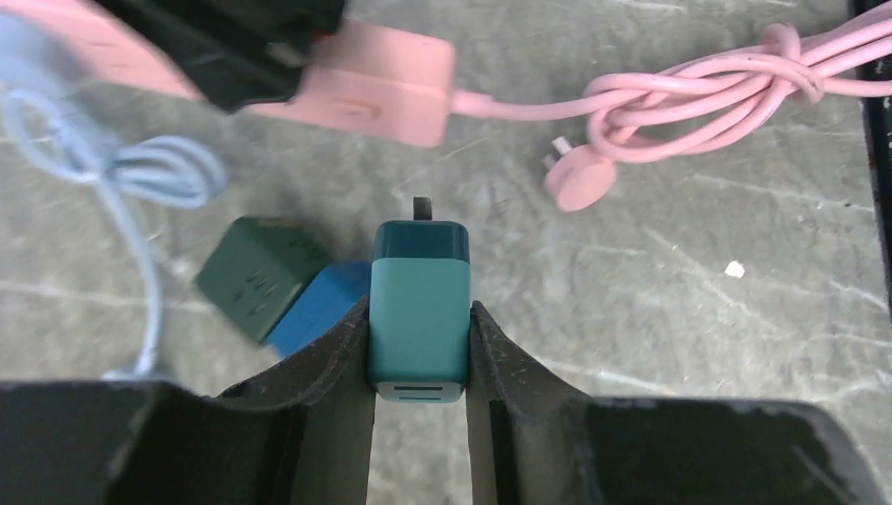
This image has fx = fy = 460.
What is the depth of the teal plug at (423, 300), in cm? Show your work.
Real span: about 2.6 cm
Edge pixels: (370, 299), (470, 301)
Span in pixels = sqrt((470 - 370)^2 + (301 - 299)^2) = 100 px
Depth = focal length * real span / span in pixels = 460 * 2.6 / 100 = 12.0 cm
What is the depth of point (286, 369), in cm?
8.7
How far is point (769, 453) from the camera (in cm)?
3.2
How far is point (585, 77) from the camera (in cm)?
26.7
